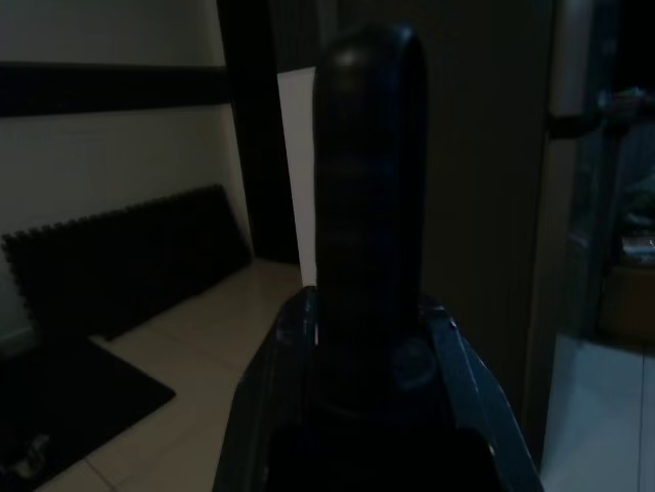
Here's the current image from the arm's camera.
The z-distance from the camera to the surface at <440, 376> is 6.9 cm.
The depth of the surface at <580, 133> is 72.5 cm.
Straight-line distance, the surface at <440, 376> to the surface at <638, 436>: 125.6 cm.
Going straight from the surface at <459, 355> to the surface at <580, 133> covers 80.8 cm.
